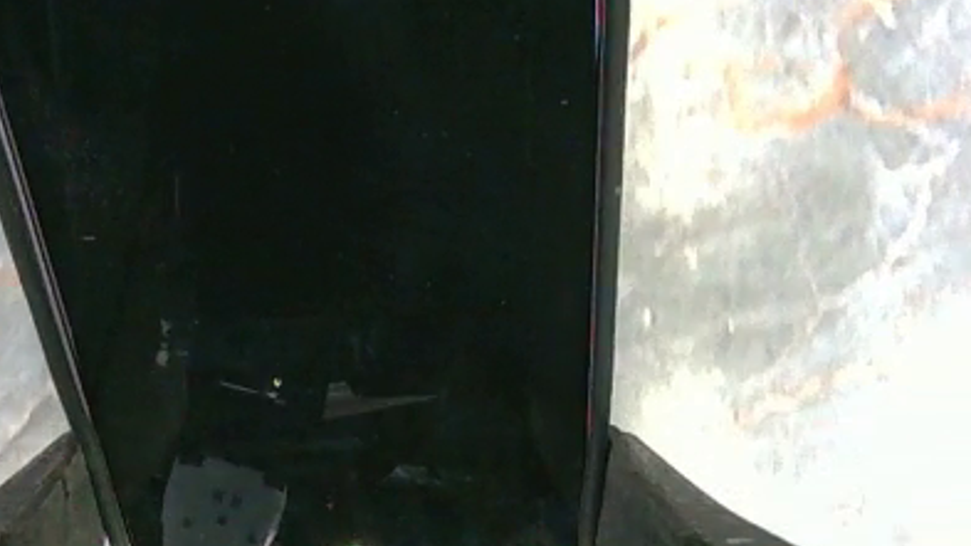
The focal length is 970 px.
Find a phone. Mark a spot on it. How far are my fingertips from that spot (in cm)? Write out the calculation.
Where the fingertips would meet: at (361, 451), depth ~ 14.9 cm
Phone: at (310, 228), depth ~ 11.9 cm
Ahead = object depth - fingertip depth = 11.9 - 14.9 = -3.0 cm
Right of the fingertips ~ -0.6 cm
Down from the fingertips ~ -3.1 cm
Distance = sqrt(ahead**2 + right**2 + down**2) = sqrt((-3.0)**2 + (-0.6)**2 + (-3.1)**2) = 4.4 cm
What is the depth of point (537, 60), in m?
0.109
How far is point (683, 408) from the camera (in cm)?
15.6
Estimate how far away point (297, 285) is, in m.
0.123
